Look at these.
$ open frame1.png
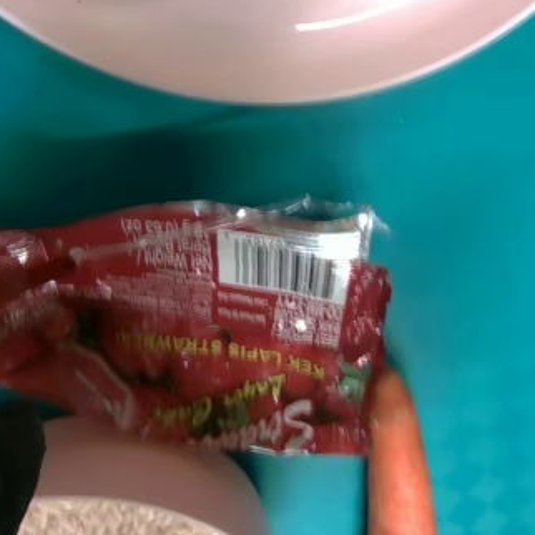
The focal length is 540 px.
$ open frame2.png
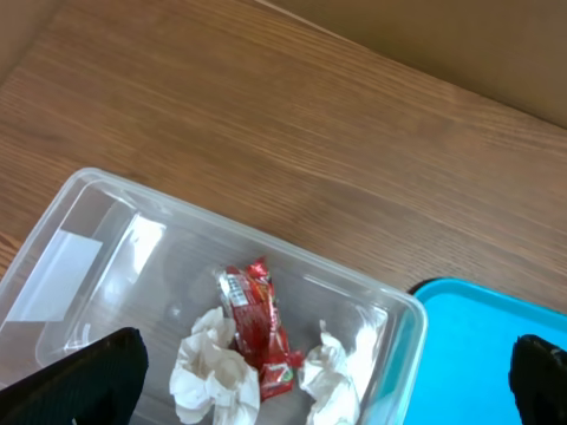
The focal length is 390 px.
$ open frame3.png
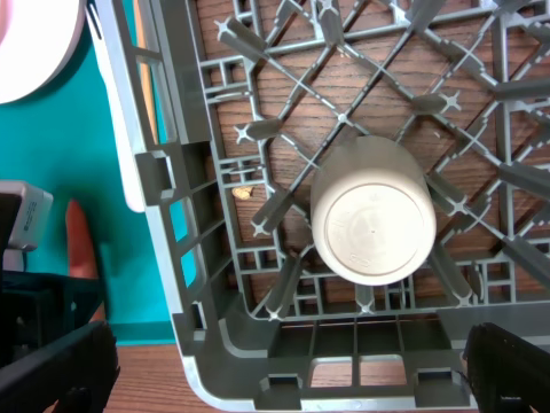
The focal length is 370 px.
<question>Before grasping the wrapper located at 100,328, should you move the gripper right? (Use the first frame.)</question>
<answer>Nope.</answer>
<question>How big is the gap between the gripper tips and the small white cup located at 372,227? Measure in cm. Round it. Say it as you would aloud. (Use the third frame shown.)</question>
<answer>Nine centimetres.</answer>
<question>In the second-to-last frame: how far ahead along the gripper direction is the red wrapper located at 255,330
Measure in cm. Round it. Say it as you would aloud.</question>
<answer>Twenty centimetres.</answer>
